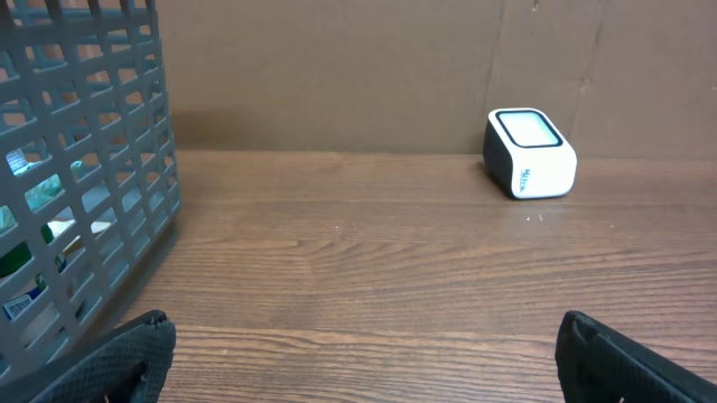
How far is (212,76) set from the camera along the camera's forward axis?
58.0cm

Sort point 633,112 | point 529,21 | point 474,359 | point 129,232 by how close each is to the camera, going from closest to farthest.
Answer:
point 474,359
point 129,232
point 529,21
point 633,112

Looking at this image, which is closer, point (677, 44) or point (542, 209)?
point (542, 209)

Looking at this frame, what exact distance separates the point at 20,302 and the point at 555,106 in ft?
2.140

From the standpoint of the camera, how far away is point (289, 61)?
1.837 feet

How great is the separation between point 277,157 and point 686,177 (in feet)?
2.051

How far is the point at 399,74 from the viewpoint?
21.98 inches

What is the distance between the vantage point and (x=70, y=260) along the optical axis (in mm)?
248

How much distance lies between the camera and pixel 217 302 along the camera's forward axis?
1.063 feet

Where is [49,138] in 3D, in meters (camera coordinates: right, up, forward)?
(-0.178, 0.037, 0.207)

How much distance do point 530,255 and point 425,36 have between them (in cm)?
34.3

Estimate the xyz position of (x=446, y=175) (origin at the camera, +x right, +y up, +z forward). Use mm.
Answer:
(129, 41, 540)

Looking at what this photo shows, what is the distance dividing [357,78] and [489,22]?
0.204 metres

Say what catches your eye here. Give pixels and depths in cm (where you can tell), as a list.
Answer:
- scanner [529, 152]: 45.4 cm
- basket wall [78, 168]

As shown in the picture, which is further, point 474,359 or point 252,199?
point 252,199

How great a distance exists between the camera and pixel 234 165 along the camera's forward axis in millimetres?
572

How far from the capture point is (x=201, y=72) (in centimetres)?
57.7

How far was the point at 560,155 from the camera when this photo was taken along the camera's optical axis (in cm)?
45.7
